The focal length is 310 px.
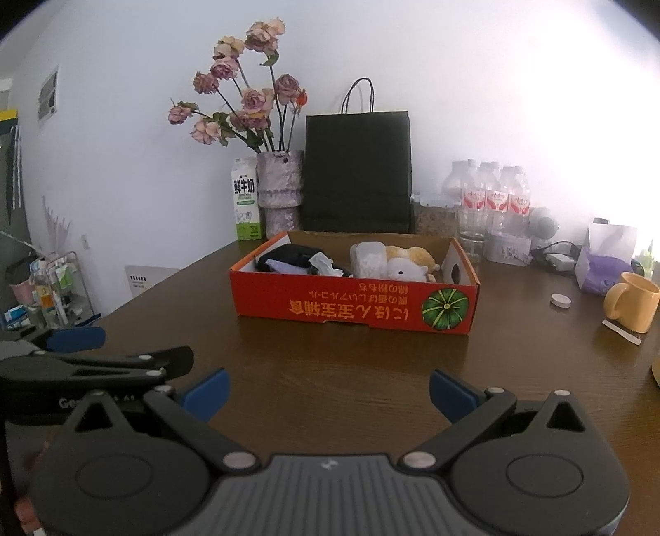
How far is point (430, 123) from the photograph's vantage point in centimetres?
65.9

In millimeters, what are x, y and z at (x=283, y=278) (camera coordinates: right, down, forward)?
(-61, -24, 389)

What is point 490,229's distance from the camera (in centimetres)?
64.3

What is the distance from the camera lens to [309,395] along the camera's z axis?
29.2 centimetres

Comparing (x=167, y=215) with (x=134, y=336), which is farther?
(x=167, y=215)

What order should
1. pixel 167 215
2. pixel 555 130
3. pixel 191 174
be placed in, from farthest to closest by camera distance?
pixel 167 215 → pixel 191 174 → pixel 555 130

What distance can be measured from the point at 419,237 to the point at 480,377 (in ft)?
1.052

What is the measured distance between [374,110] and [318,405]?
2.381 ft

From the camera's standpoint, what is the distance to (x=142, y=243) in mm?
1130

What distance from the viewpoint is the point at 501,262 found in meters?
0.621

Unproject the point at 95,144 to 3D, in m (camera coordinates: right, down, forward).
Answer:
(-1.114, -0.724, 0.996)

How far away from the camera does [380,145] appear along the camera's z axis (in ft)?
2.052

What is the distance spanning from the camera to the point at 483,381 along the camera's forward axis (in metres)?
0.291

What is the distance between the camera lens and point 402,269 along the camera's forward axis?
460 millimetres

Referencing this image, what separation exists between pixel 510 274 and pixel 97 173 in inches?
65.58

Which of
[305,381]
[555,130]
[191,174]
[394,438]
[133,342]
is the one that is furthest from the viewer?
[191,174]

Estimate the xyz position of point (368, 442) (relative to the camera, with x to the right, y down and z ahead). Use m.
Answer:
(0.031, 0.122, 0.237)

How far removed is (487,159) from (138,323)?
2.771 feet

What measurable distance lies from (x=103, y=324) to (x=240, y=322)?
0.269 meters

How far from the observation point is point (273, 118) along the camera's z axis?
729 millimetres

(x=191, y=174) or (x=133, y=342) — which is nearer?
(x=133, y=342)

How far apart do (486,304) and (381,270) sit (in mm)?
181

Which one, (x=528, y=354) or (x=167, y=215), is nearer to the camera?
(x=528, y=354)
